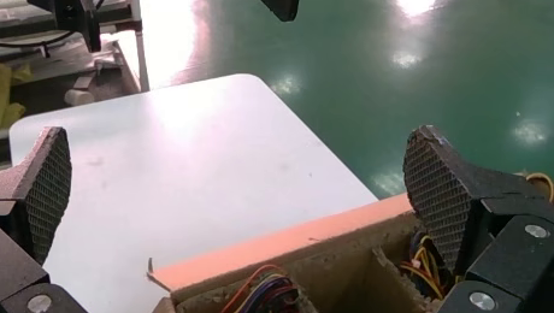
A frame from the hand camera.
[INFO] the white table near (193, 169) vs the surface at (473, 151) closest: the white table near (193, 169)
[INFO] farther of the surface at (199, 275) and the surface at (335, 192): the surface at (335, 192)
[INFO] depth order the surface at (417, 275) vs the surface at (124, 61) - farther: the surface at (124, 61)
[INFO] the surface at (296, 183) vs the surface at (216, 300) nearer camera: the surface at (216, 300)
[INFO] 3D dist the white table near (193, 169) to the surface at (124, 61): 875 millimetres
